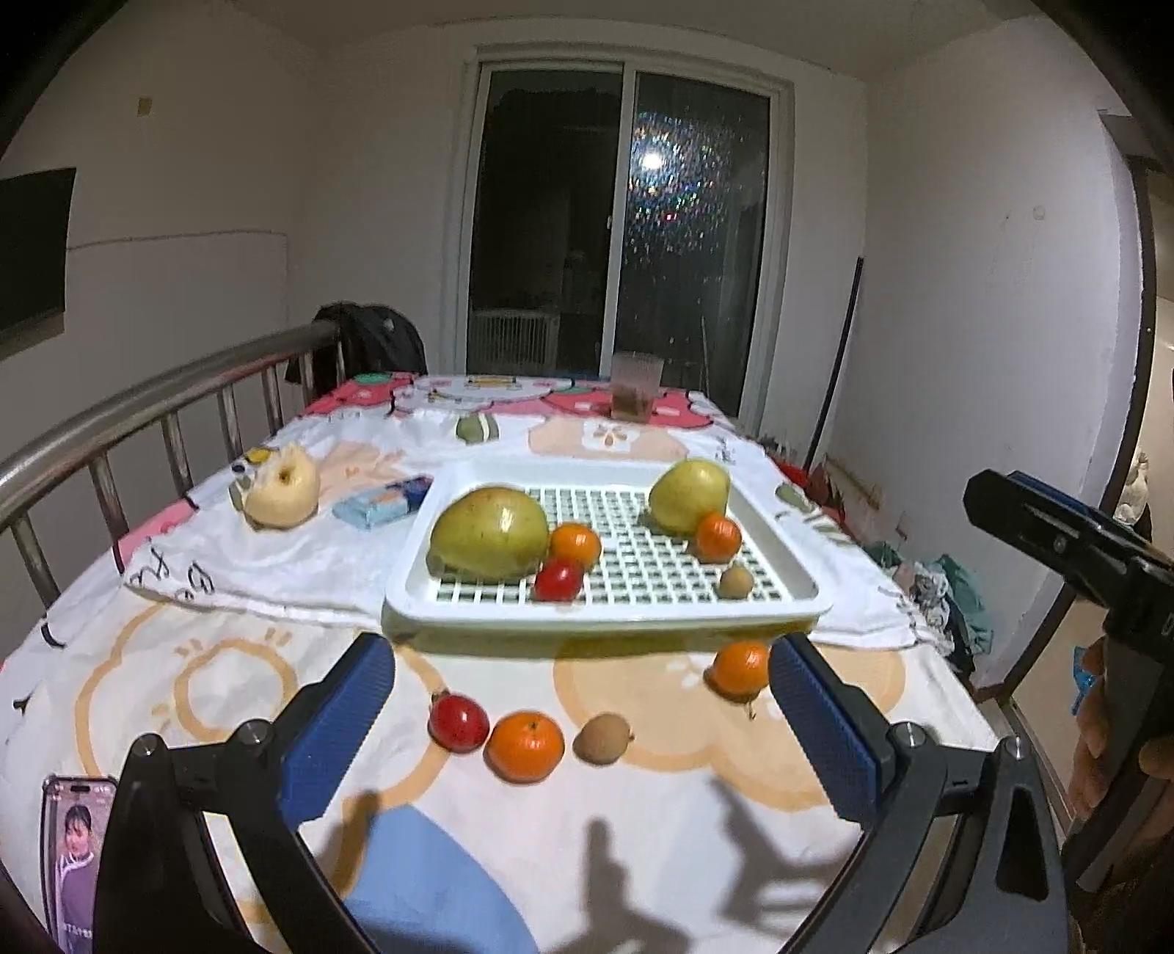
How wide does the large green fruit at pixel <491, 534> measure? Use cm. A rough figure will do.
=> approximately 8 cm
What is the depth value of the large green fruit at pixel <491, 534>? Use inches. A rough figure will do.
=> approximately 12 in
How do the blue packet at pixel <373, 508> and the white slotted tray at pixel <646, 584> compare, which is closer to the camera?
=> the white slotted tray
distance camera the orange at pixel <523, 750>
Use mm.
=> approximately 189 mm
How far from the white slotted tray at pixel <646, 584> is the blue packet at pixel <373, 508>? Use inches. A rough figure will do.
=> approximately 10 in
